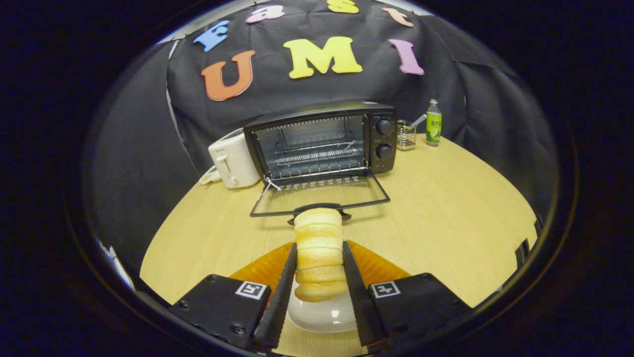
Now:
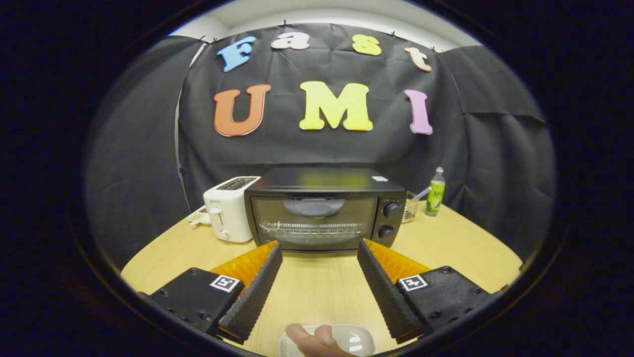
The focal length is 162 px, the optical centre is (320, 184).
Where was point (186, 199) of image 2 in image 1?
[194, 167]
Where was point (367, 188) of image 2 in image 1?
[356, 107]
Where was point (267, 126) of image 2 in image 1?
[259, 83]
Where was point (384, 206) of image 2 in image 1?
[376, 122]
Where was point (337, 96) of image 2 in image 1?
[321, 48]
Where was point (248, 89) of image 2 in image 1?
[233, 58]
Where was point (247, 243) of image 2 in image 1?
[256, 185]
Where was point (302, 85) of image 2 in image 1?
[285, 44]
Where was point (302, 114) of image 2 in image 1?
[290, 66]
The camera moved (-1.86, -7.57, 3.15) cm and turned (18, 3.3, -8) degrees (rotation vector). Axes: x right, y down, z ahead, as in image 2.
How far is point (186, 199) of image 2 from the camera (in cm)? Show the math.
Match in image 1: (194, 167)
Lens distortion: too large to triangulate
Estimated depth ≈ 69.4 cm
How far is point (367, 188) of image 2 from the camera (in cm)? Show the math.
Match in image 1: (356, 107)
Lens distortion: too large to triangulate
Estimated depth ≈ 29.8 cm
